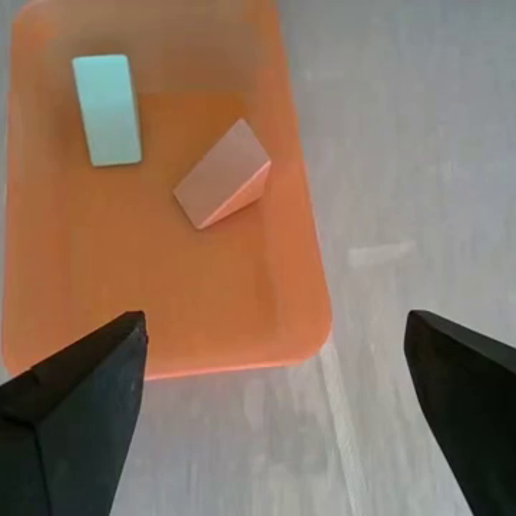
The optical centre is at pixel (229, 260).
<question>What translation vector, in centimeters, points from the camera to the light-blue bar? Axes: x forward, y left, z up.</question>
<answer>(25.1, 6.4, 8.1)</answer>
<question>Report the vector from the camera to the tan wedge as three numbers in centimeters, with axes x forward, y left, z up.</question>
<answer>(24.5, 0.1, 4.3)</answer>
